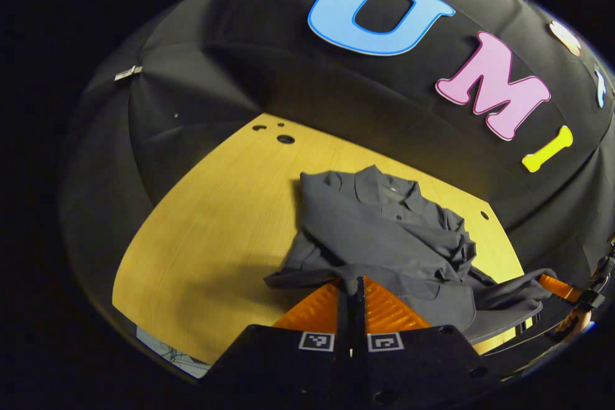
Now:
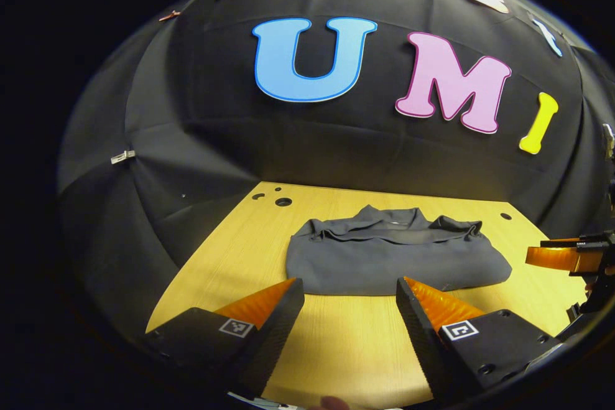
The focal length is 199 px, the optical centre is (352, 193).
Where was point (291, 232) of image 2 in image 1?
[291, 173]
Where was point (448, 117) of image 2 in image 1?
[476, 111]
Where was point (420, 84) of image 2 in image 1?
[467, 74]
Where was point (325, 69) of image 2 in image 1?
[385, 28]
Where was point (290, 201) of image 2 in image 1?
[292, 140]
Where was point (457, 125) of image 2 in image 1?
[481, 121]
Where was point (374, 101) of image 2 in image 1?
[418, 72]
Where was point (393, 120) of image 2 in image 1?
[427, 95]
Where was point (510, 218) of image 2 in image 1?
[487, 218]
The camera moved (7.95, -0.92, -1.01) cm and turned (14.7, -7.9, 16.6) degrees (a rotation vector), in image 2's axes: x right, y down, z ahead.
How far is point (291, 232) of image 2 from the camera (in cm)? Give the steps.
Same point in image 1: (291, 173)
Lens distortion: too large to triangulate
Estimated depth ~ 46.9 cm
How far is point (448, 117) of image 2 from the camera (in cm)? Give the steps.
Same point in image 1: (476, 111)
Lens distortion: too large to triangulate
Estimated depth ~ 49.1 cm
